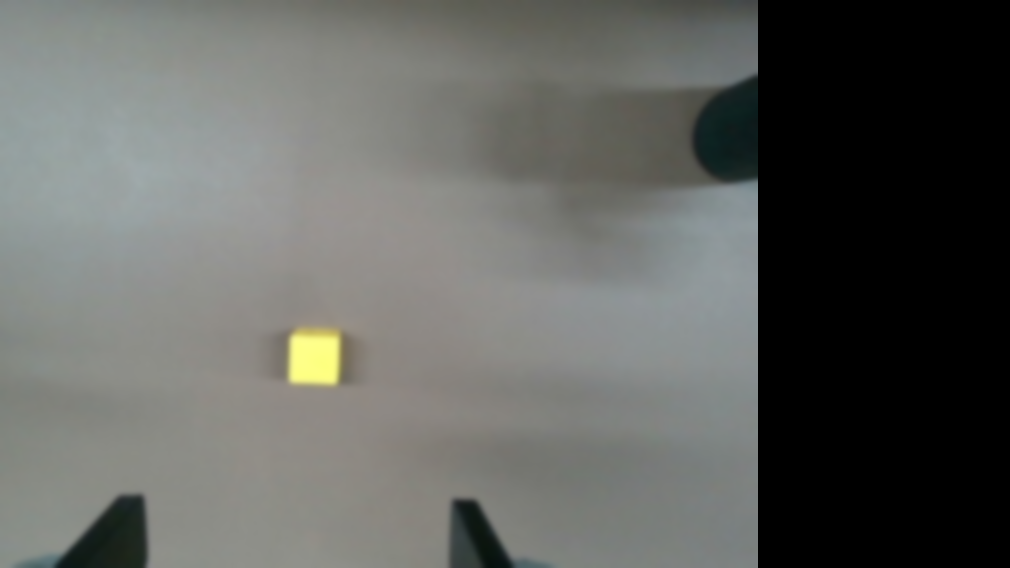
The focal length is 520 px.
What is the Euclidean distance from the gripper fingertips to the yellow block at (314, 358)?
~0.354 metres.
